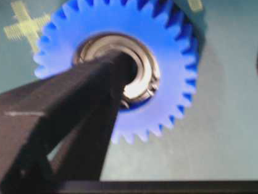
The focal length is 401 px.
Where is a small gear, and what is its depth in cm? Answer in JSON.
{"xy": [171, 42], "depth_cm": 14.9}
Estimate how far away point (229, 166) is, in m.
0.188
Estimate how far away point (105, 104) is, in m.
0.138
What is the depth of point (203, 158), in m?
0.188
